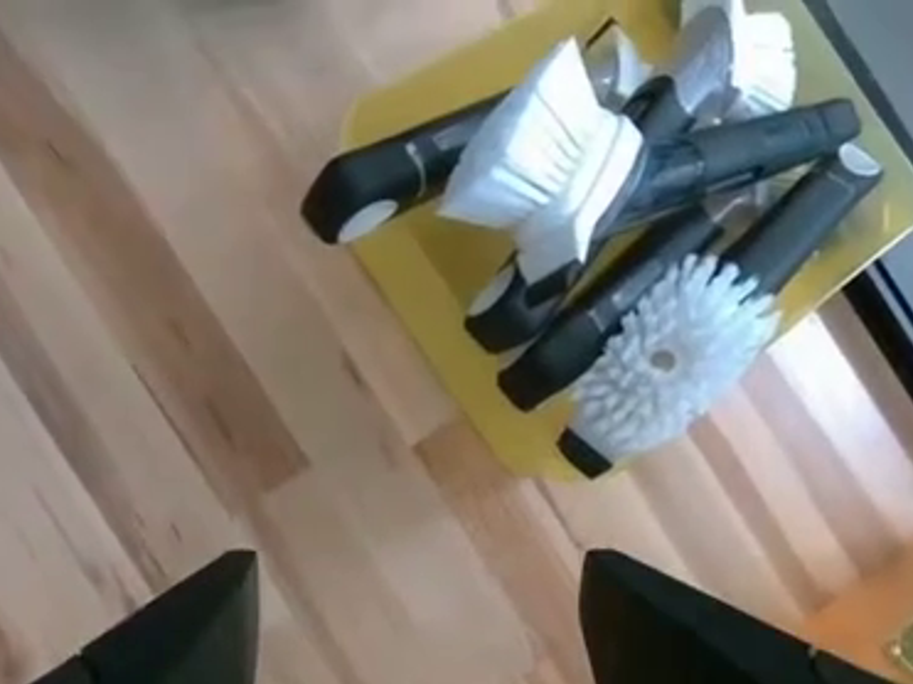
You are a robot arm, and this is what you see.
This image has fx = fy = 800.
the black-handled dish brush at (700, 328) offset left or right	4.2 in right
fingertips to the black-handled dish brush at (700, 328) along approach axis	6.9 in
